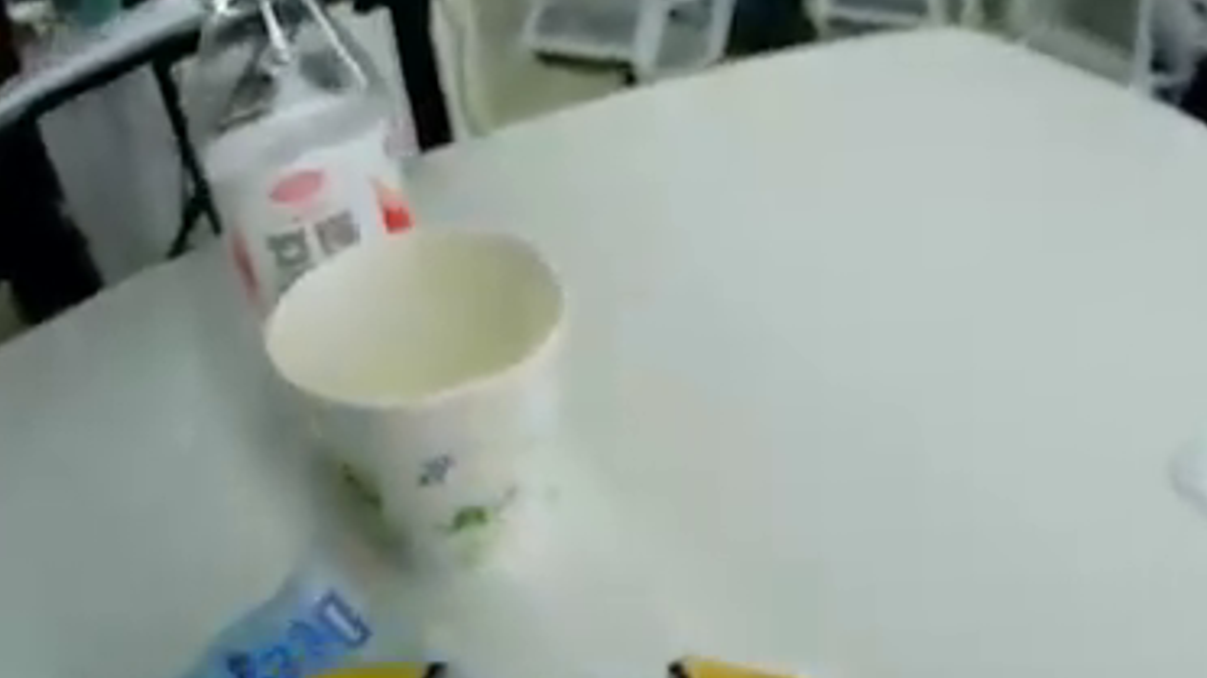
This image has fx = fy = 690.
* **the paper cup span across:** 6.1cm
